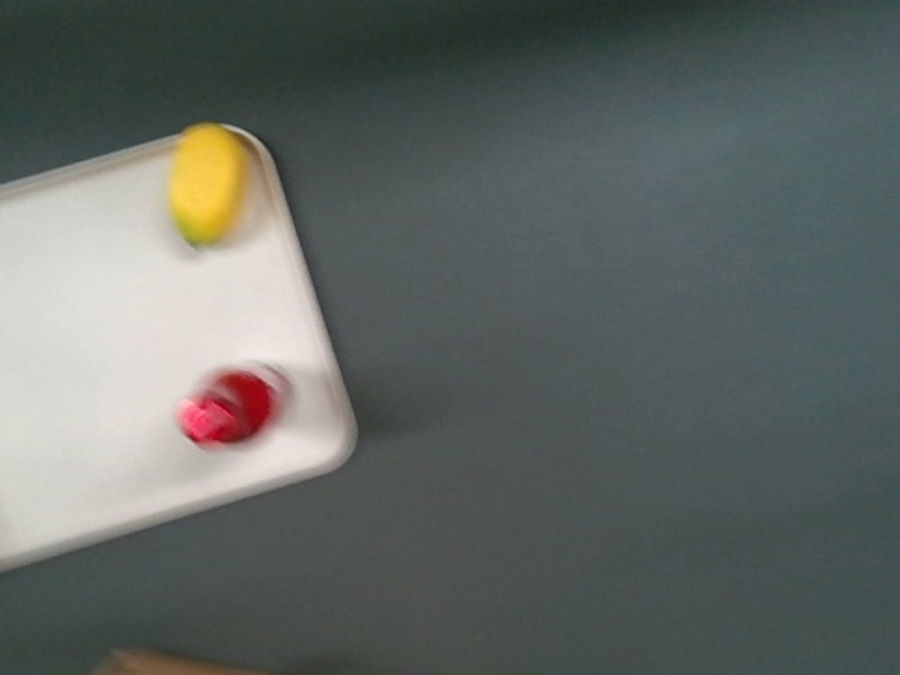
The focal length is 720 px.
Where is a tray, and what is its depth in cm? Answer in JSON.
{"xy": [47, 314], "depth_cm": 53.9}
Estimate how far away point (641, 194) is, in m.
0.562
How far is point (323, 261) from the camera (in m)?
0.551
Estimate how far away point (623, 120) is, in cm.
55.2
